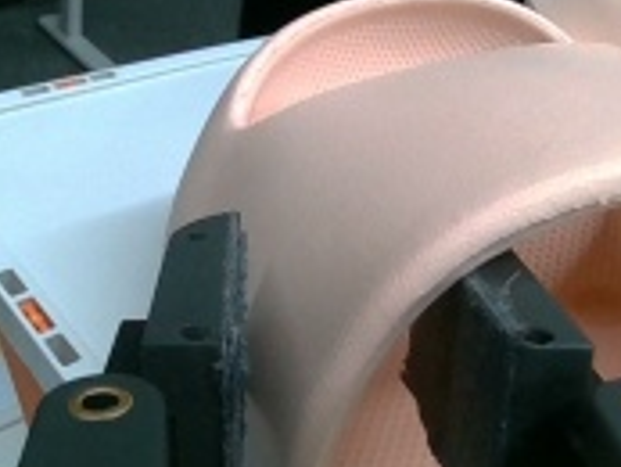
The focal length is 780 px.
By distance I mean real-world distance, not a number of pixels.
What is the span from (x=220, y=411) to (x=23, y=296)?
12.7 centimetres

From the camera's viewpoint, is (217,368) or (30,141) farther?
(30,141)

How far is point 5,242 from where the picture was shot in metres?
0.200

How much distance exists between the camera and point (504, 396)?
0.075m

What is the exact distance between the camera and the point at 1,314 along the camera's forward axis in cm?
18.8

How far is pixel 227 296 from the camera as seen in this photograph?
3.32 inches

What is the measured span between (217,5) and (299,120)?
8.405ft

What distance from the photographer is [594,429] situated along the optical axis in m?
0.070

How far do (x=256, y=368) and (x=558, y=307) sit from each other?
1.33 inches

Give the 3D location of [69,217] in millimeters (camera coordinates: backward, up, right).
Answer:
(-214, 5, -68)

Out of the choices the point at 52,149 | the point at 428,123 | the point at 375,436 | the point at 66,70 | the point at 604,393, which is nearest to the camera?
the point at 604,393

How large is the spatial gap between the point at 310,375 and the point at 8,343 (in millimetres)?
140

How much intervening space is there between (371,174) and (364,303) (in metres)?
0.020

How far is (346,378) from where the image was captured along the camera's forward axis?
8.0 cm

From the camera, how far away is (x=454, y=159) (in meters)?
0.090

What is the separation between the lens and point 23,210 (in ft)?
0.699

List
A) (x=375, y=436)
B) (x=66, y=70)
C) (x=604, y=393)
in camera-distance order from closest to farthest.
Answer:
1. (x=604, y=393)
2. (x=375, y=436)
3. (x=66, y=70)

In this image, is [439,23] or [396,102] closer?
[396,102]

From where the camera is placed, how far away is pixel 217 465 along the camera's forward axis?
0.249ft

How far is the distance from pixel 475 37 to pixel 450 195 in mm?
118

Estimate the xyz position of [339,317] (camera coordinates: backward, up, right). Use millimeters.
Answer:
(-82, -9, 3)

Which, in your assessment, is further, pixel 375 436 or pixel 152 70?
pixel 152 70

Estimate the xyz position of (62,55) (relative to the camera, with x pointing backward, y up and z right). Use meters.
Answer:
(-2.037, 0.474, -0.663)
